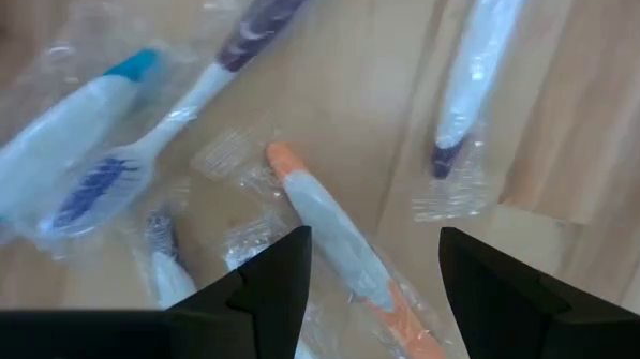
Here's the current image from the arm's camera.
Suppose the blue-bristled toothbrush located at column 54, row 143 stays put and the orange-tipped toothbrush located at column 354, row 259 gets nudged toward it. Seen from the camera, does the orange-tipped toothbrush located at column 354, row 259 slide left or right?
left

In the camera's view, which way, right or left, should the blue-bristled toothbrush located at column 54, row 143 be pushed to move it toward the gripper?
right

